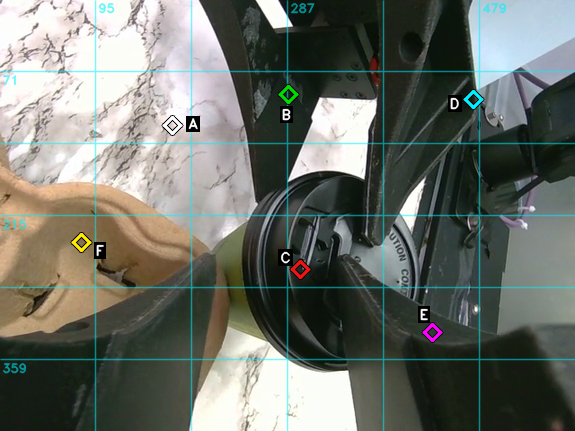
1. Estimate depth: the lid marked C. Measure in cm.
13.4 centimeters.
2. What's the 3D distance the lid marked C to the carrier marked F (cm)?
10.8 centimeters.
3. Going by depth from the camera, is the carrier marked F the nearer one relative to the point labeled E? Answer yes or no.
No.
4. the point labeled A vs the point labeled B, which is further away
The point labeled A.
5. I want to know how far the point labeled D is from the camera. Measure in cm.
15.5 centimeters.
